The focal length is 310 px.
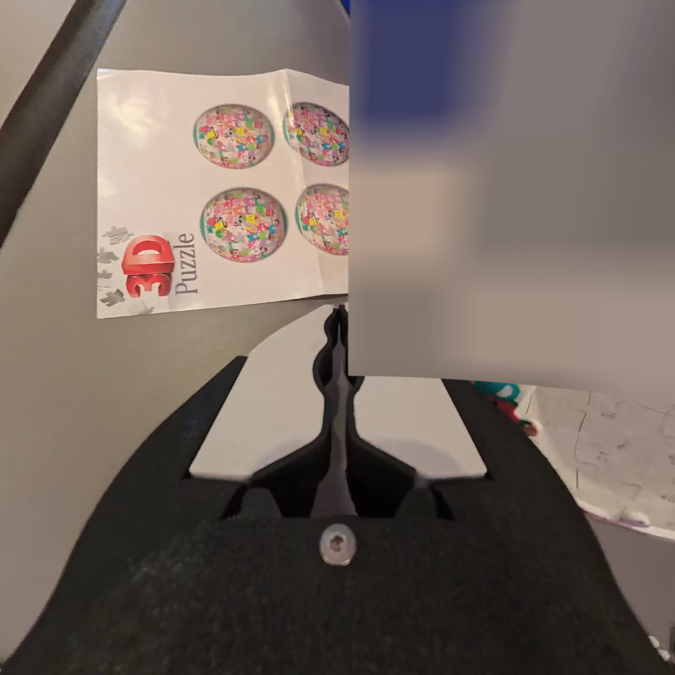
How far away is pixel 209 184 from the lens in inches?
6.67

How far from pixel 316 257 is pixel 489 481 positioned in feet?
0.451

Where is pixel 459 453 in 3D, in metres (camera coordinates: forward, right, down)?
(0.067, 0.027, 0.025)

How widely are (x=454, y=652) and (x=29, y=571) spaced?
15.9 centimetres

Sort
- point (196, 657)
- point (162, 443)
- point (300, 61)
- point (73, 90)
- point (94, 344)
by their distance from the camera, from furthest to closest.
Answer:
point (300, 61), point (73, 90), point (94, 344), point (162, 443), point (196, 657)

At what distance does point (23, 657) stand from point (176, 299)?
0.131m

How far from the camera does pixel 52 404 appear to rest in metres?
0.133

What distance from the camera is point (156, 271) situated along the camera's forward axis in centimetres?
15.4

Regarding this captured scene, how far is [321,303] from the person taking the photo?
16.7 centimetres

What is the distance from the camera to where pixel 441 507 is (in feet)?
0.194

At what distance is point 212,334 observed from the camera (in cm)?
15.2

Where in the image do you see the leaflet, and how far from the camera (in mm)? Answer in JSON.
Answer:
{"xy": [213, 192], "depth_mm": 169}

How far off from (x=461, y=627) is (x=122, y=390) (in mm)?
149

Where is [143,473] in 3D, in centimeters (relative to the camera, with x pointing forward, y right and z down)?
(6.5, -3.9, 2.8)

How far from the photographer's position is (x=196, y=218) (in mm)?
163

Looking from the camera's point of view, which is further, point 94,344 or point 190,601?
point 94,344

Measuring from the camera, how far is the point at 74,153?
0.523 feet
